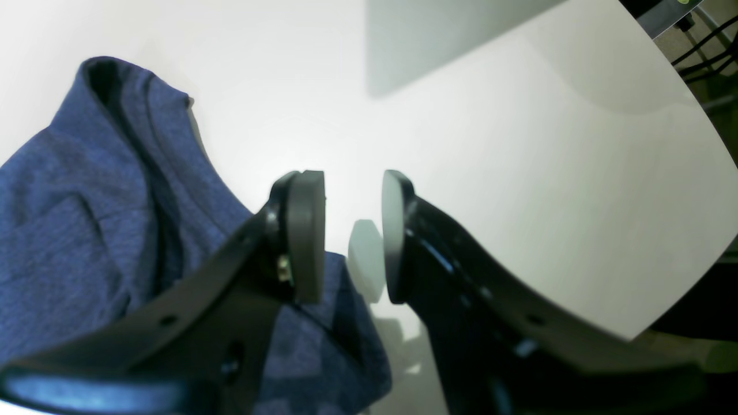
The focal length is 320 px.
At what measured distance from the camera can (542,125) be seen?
178 mm

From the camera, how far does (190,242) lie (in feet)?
0.543

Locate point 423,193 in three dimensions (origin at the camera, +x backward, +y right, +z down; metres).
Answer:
(-0.172, 0.029, -0.008)

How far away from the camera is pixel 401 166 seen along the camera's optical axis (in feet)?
0.571

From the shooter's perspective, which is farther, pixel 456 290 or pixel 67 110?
pixel 67 110

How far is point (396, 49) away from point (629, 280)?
0.180 metres

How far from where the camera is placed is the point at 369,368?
153mm

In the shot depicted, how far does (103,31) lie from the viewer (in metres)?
0.186

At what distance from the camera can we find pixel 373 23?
18.5 centimetres

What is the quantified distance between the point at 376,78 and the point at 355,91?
0.048 ft

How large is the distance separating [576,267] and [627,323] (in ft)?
0.124

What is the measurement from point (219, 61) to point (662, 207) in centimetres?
26.2

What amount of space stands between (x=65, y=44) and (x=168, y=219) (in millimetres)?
130

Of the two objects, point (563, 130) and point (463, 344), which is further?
point (563, 130)

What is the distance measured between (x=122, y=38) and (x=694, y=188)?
340mm

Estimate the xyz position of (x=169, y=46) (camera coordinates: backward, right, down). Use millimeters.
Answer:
(-184, -118, -95)

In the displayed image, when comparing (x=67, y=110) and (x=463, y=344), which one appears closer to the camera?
(x=463, y=344)

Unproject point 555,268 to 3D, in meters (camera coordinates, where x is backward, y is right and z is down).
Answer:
(-0.167, 0.098, 0.032)

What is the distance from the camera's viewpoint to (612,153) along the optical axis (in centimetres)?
17.6

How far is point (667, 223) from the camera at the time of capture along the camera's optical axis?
0.171m

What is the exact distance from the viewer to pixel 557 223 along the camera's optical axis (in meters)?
0.170
